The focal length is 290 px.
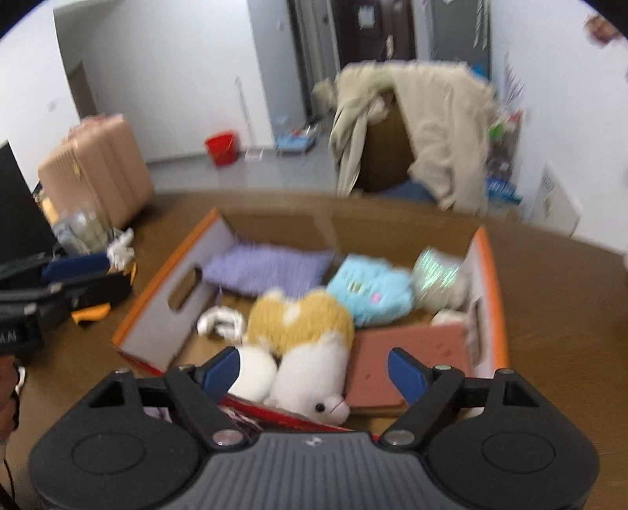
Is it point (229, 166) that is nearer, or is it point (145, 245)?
point (145, 245)

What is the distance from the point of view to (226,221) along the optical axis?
0.351 metres

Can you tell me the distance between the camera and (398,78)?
2.298 feet

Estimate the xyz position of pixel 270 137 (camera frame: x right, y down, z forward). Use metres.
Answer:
(-0.426, -1.377, 2.488)

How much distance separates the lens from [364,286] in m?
0.285

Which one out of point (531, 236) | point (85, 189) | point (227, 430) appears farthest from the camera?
point (85, 189)

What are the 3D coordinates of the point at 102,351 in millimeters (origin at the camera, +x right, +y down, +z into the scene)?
(-294, 94, 316)

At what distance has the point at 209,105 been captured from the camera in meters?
2.355

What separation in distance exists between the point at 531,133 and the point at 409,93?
0.922 meters

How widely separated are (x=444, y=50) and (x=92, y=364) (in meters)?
2.930

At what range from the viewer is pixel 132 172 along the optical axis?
46.5 cm

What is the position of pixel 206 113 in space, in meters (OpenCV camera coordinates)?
(-1.099, -1.707, 2.423)

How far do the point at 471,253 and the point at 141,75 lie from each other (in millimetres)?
3614

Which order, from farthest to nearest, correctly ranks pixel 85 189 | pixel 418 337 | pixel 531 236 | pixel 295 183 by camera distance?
pixel 295 183
pixel 85 189
pixel 531 236
pixel 418 337

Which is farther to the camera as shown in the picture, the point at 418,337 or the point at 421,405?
the point at 418,337

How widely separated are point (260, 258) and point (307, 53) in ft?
11.813

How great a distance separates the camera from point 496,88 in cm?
157.4

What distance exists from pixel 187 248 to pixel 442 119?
80.2cm

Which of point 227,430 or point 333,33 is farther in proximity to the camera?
point 333,33

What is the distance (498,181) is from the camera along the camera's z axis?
1.367 meters

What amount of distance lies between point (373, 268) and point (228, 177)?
97.40 inches

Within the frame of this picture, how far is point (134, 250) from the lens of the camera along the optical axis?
472 mm

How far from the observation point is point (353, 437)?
58 millimetres
